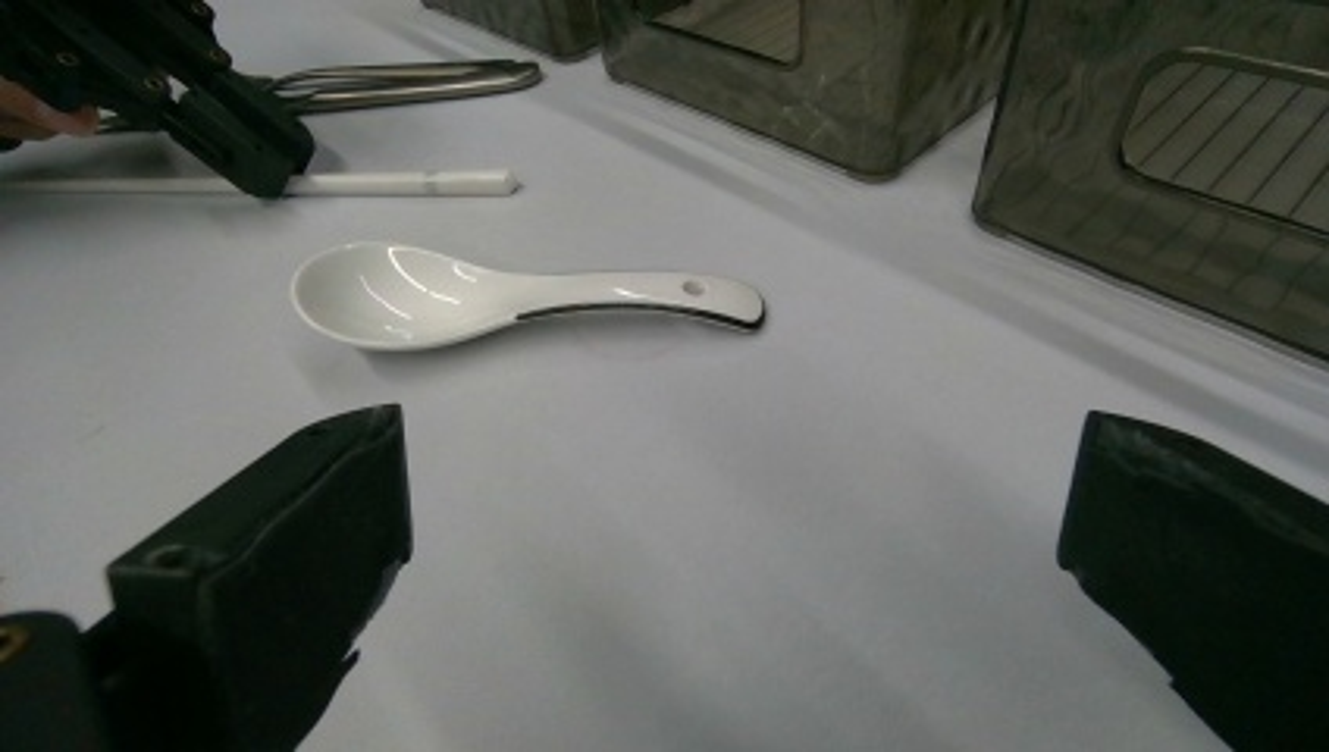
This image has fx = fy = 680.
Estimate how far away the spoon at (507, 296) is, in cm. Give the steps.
Actual span ≈ 13.2 cm
Edges: (293, 296), (760, 296)
Span in the image = 760 - 293 = 467 px
Distance from the camera = focal length * actual span / span in the image = 680 * 13.2 / 467 = 19.2 cm
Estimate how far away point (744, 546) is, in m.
0.147
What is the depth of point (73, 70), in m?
0.225
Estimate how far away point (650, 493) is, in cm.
15.9
